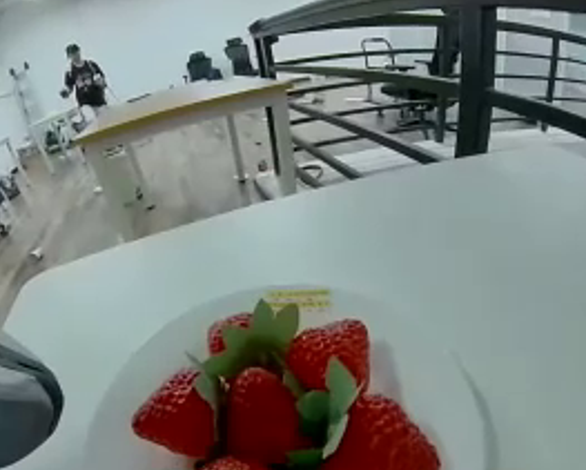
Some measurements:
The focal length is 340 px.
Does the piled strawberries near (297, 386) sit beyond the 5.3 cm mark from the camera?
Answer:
Yes
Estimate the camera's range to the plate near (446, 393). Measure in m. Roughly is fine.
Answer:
0.12
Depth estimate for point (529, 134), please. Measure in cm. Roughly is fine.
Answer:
287
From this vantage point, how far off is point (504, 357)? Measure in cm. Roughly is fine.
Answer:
14
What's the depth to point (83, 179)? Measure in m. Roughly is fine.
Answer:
3.57
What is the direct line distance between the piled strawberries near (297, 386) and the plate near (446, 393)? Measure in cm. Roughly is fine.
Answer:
6
